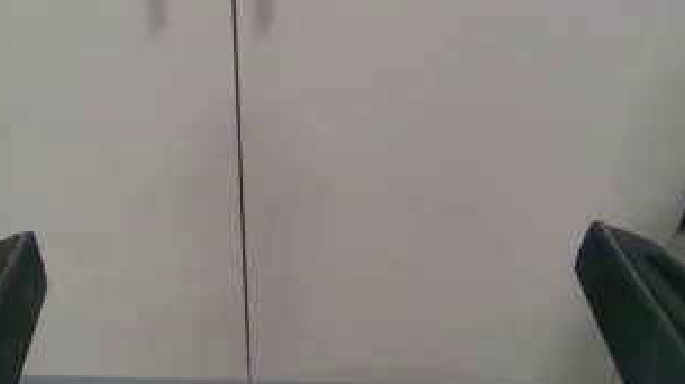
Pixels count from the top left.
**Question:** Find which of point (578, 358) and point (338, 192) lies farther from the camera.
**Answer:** point (578, 358)

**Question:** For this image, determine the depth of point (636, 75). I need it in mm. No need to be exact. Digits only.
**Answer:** 636

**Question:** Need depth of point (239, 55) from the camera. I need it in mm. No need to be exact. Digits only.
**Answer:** 599

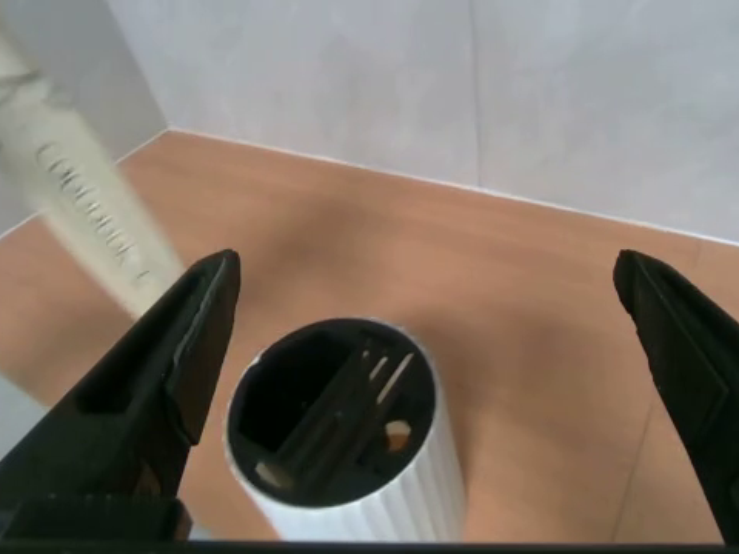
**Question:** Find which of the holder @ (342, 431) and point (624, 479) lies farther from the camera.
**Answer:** point (624, 479)

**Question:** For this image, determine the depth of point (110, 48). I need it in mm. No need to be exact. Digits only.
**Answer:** 1030

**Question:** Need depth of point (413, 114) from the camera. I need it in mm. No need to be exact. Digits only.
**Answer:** 773

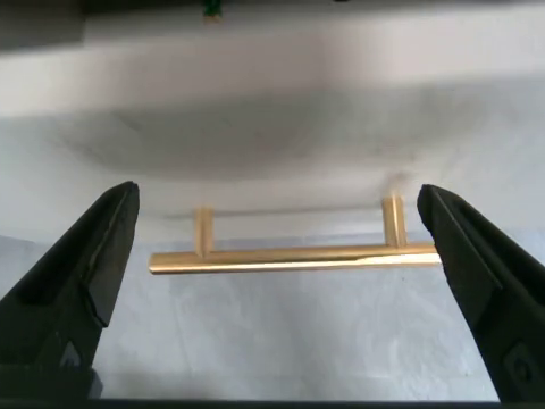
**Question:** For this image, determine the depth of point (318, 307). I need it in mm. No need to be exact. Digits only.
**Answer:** 619

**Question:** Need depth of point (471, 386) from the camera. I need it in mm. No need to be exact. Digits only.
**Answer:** 575

